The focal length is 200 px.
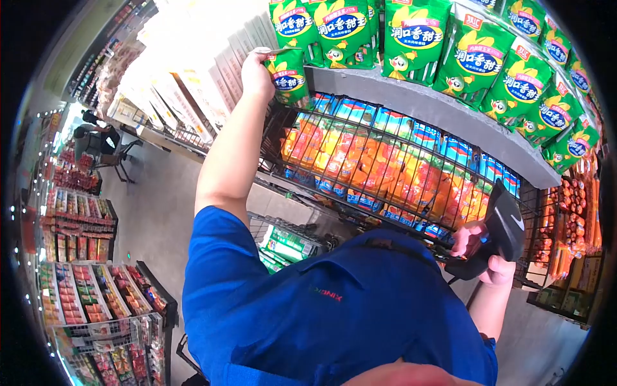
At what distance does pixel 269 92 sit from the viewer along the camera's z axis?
0.319 metres

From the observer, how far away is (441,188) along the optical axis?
16.56 inches

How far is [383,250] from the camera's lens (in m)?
0.331

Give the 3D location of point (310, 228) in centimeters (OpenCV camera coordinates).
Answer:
(-1.1, 16.2, 130.5)

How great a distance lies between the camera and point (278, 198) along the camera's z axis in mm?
1524

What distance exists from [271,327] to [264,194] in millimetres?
1410

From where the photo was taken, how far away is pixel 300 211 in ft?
4.804

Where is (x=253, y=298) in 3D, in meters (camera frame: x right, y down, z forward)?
(-0.060, 0.096, 0.179)

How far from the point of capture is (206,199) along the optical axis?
277 millimetres

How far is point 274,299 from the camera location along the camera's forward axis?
0.186 meters

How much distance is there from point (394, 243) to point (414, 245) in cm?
4.2

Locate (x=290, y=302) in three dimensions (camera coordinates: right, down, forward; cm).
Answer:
(-2.3, 10.3, 18.9)

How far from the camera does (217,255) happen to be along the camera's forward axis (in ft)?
0.669

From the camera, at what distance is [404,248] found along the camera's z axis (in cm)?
34.0

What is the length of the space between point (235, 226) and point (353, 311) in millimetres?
179
